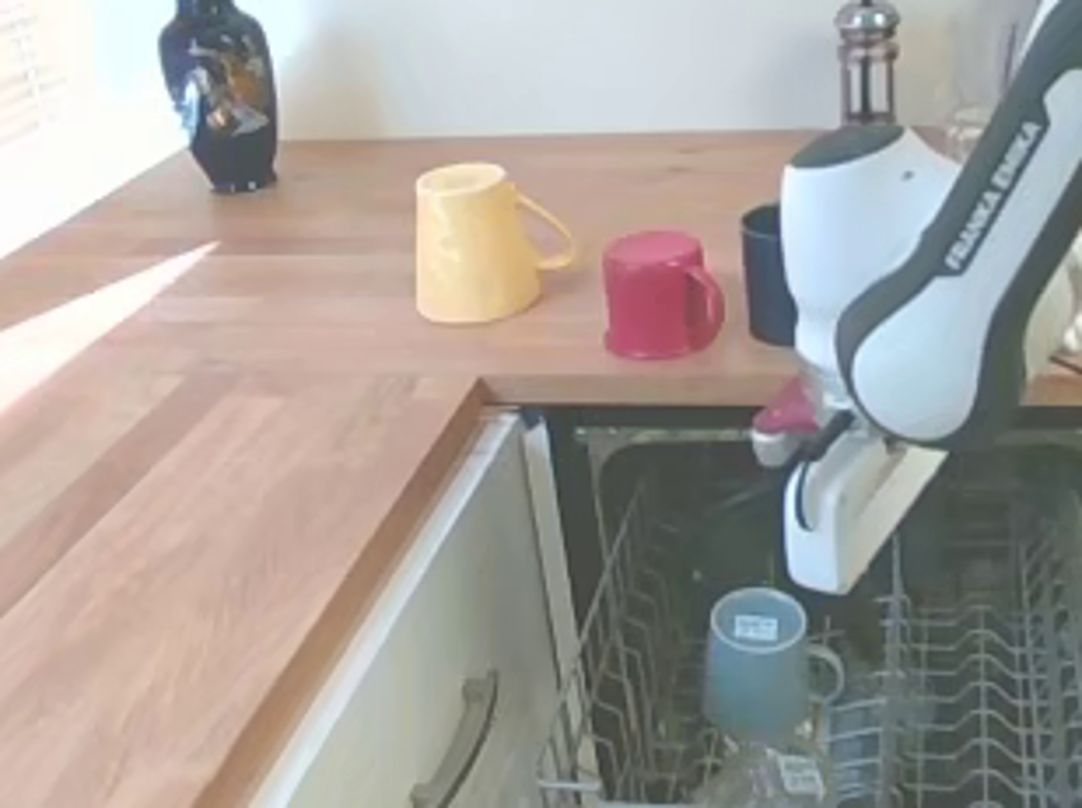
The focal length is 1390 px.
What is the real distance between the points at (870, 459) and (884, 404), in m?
0.147
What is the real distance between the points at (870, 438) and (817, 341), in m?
0.069
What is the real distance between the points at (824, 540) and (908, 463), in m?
0.105
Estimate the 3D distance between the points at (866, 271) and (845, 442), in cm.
11.7
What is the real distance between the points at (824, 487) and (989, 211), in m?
0.234
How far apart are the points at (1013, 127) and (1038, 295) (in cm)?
8.2
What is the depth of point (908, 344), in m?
0.686
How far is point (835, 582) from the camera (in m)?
0.825
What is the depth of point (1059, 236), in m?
0.639
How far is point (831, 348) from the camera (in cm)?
82.1
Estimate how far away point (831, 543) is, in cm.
81.5
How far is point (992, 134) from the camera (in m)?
0.638
